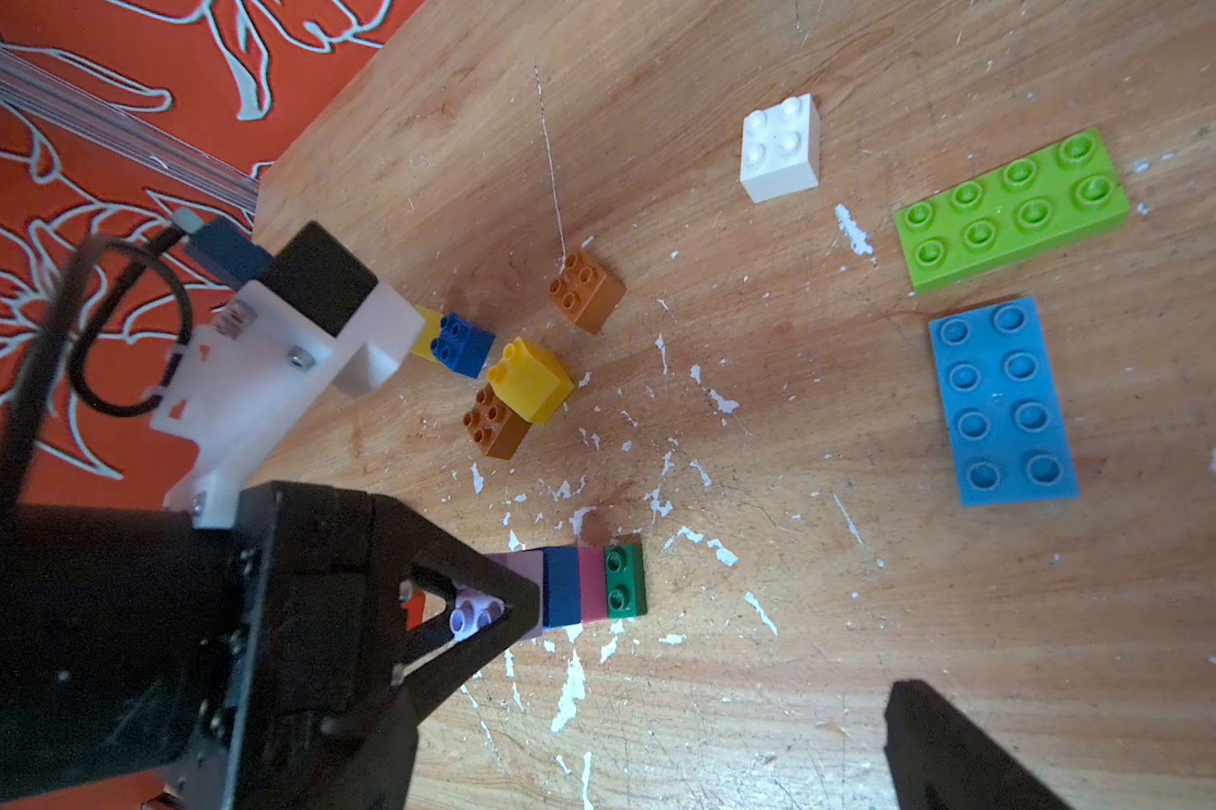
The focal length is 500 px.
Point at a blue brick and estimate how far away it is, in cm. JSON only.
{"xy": [1013, 462], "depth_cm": 16.6}
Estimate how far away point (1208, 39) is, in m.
0.165
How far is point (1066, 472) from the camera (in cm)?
15.7
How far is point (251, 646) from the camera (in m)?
0.114
